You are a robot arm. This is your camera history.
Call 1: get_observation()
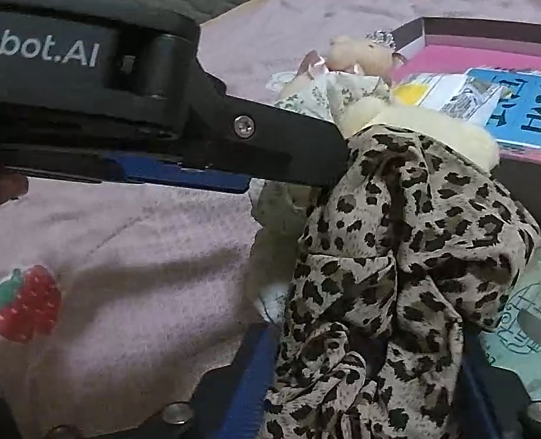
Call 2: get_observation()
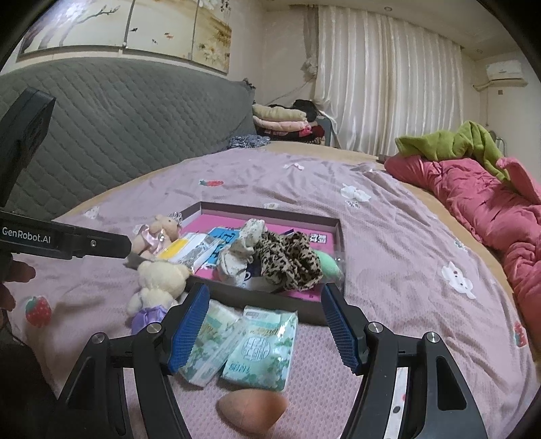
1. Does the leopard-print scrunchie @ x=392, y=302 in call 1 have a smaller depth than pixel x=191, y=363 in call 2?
Yes
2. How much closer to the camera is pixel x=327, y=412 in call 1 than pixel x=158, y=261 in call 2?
11.7cm
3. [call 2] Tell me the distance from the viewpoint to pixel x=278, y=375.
13.6cm
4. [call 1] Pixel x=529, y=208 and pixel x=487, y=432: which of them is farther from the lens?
Pixel x=529, y=208
